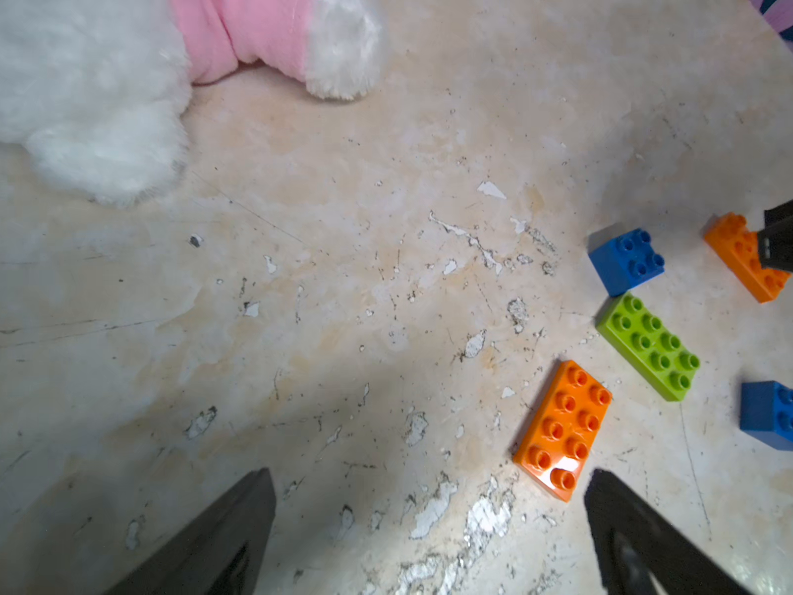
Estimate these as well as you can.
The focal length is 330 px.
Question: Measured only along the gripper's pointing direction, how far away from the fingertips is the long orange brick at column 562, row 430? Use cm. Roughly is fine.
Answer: 7 centimeters

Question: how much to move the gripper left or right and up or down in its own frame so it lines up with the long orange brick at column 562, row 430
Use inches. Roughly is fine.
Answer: right: 3 inches, down: 2 inches

